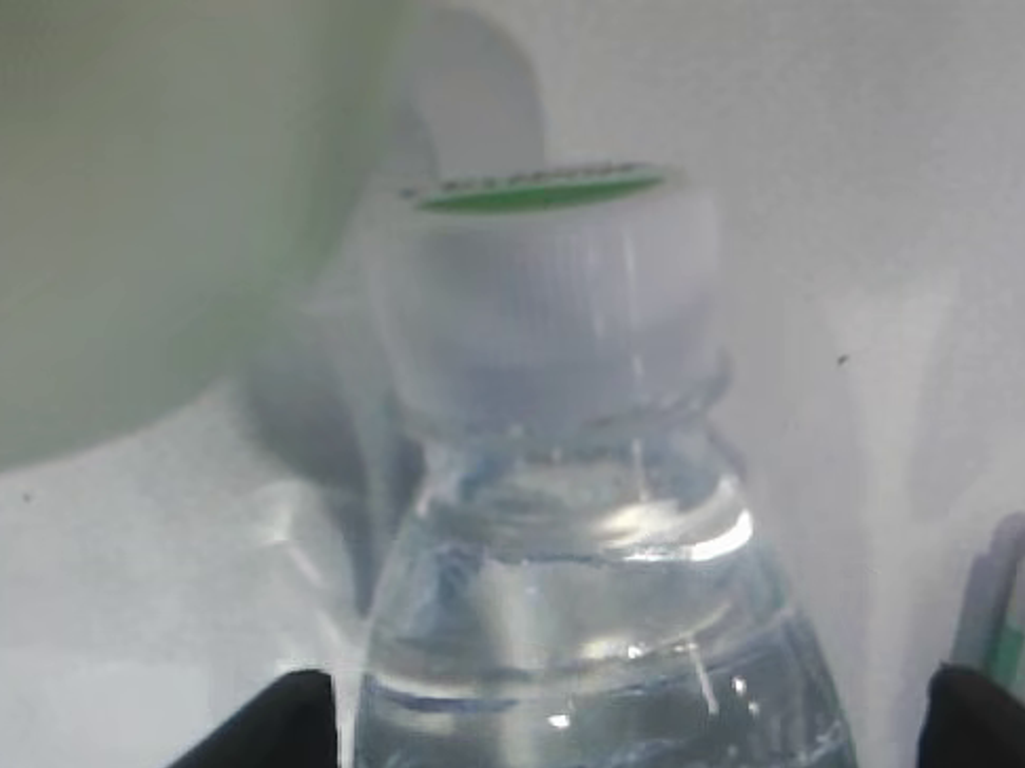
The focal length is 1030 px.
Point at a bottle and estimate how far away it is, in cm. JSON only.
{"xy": [600, 564], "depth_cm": 12.5}
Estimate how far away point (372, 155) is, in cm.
11.5
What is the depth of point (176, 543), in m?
0.130
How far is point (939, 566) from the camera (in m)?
0.152
